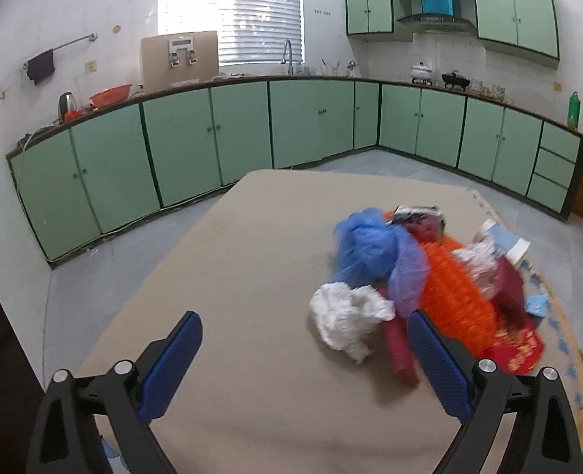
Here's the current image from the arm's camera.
Depth of point (x=433, y=132) from the viewer (cm)? A rough figure will do. Roughly 198 centimeters.
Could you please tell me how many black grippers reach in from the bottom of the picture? There are two black grippers.
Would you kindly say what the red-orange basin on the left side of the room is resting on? The red-orange basin is resting on the kitchen countertop.
Give an estimate of the distance between the white crumpled tissue at (x=347, y=322) and point (x=399, y=84). [cm] A rough figure will do. I'd say 260 centimeters.
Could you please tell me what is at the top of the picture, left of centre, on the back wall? A window with blinds
